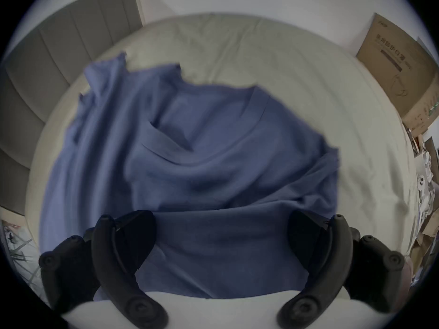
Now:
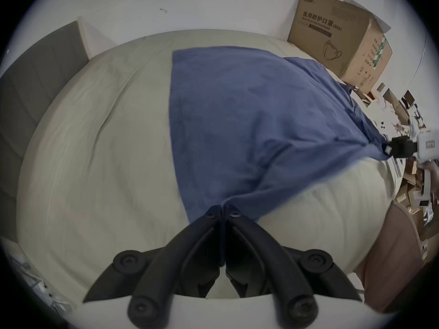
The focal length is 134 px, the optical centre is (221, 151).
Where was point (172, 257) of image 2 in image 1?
on the gripper
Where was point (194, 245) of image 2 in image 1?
on the gripper
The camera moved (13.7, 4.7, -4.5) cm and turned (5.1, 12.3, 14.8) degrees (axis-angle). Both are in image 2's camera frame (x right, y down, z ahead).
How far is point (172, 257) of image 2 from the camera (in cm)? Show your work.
Same point in image 1: it moves with the camera, so can't triangulate
Depth: about 4.7 cm
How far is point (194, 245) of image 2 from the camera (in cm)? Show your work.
Same point in image 1: it moves with the camera, so can't triangulate
Depth: about 5.9 cm
